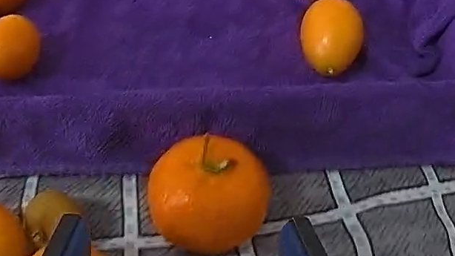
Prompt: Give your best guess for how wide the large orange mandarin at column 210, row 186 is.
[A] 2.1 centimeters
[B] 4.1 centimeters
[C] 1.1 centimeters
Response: [B] 4.1 centimeters

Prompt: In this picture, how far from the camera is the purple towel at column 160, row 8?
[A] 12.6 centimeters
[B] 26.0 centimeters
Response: [B] 26.0 centimeters

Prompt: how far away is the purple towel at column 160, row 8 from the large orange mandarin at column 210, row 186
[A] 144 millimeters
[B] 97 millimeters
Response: [A] 144 millimeters

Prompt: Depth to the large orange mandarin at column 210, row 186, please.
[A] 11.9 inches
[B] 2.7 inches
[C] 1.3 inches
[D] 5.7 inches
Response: [D] 5.7 inches

